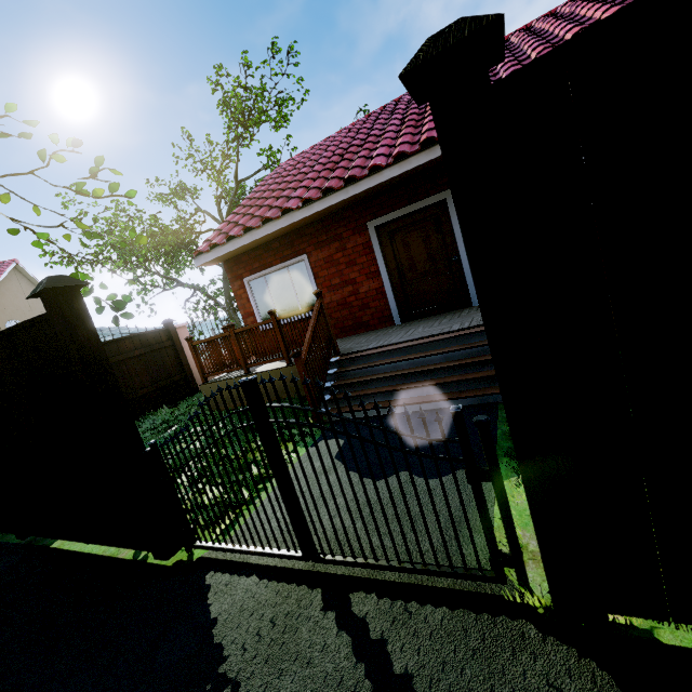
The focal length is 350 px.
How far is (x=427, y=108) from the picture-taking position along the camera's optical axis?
7.30 meters

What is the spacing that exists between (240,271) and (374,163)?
14.6 feet

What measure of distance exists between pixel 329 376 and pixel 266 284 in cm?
399

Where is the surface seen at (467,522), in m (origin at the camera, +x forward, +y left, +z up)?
(1.94, -0.68, -0.99)

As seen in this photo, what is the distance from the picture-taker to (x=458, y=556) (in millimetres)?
2270

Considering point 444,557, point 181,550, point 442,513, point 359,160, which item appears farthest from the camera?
point 359,160

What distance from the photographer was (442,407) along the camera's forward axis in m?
4.44

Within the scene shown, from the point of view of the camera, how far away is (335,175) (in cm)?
698

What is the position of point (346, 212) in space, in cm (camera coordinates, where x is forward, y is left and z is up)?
(736, -1, 284)

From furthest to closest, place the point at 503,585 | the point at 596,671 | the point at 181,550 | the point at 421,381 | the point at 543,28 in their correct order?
1. the point at 543,28
2. the point at 421,381
3. the point at 181,550
4. the point at 503,585
5. the point at 596,671

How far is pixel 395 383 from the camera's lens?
16.6 feet

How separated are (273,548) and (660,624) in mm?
2361

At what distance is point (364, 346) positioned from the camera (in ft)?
19.8

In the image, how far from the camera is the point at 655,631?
5.18ft

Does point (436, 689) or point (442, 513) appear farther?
point (442, 513)

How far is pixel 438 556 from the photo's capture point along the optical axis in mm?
2320

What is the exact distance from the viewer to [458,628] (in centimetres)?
185

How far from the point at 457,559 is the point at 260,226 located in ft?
23.5

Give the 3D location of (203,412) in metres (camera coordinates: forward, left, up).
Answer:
(2.64, 1.08, -0.51)

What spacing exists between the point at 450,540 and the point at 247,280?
7857 mm

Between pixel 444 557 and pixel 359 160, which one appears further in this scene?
pixel 359 160

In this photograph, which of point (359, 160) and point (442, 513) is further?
point (359, 160)

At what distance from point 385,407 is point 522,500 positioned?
7.70 feet
